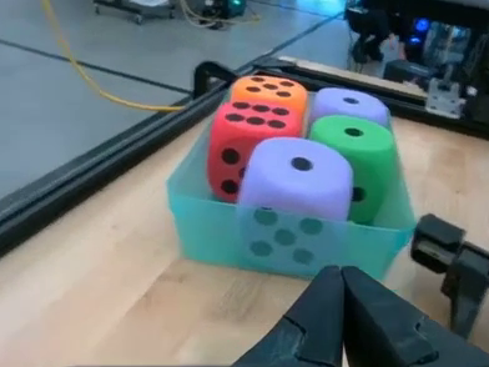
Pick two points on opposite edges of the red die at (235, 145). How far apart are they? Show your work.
Physical size ≈ 9.4 cm
Opposite edges: (207, 172), (278, 105)
Apparent size = √((278 - 207)² + (172 - 105)²) = 98 px
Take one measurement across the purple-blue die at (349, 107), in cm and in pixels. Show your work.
Physical size ≈ 7.9 cm
Opposite edges: (312, 107), (387, 107)
Apparent size = 387 - 312 = 75 px
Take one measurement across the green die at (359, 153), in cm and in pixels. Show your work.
Physical size ≈ 9.1 cm
Opposite edges: (341, 116), (383, 202)
Apparent size = √((383 - 341)² + (202 - 116)²) = 96 px
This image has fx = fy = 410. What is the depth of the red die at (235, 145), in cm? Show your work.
Depth = focal length × physical size / apparent size = 410 × 9.4 / 98 = 39.3 cm
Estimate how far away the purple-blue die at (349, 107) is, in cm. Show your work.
Depth = focal length × physical size / apparent size = 410 × 7.9 / 75 = 43.2 cm
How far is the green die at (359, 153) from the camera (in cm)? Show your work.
Depth = focal length × physical size / apparent size = 410 × 9.1 / 96 = 38.9 cm
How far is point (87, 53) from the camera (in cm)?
298.7
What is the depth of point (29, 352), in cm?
23.7
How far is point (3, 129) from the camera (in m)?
1.957
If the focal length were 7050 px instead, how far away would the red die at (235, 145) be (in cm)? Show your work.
Depth = focal length × physical size / apparent size = 7050 × 9.4 / 98 = 676.2 cm
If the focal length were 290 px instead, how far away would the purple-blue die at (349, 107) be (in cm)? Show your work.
Depth = focal length × physical size / apparent size = 290 × 7.9 / 75 = 30.5 cm
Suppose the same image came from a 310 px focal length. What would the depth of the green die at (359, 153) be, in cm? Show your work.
Depth = focal length × physical size / apparent size = 310 × 9.1 / 96 = 29.4 cm
